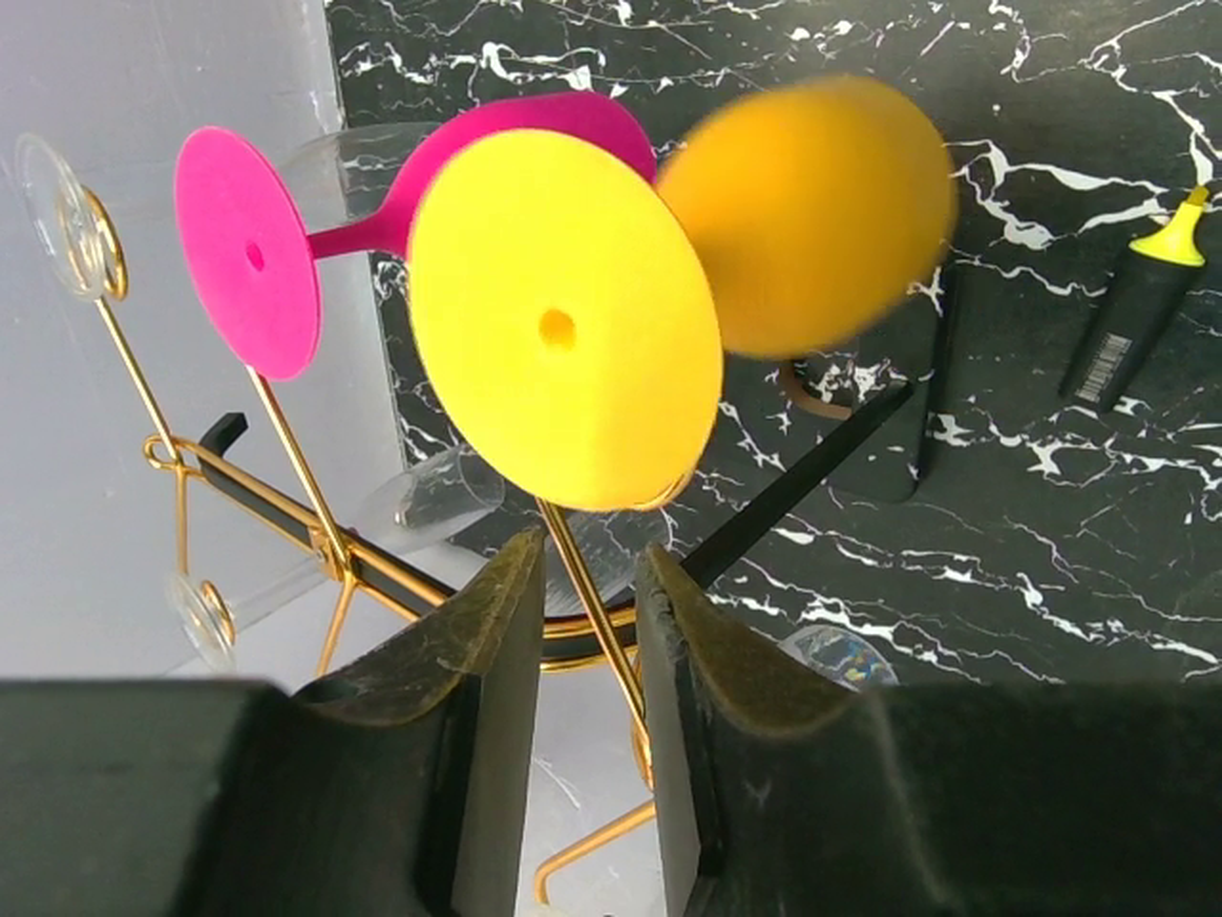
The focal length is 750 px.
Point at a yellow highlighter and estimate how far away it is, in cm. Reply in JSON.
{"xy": [1140, 297], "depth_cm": 31.0}
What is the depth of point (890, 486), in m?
0.417
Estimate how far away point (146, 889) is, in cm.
2.9
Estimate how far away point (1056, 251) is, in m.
0.336
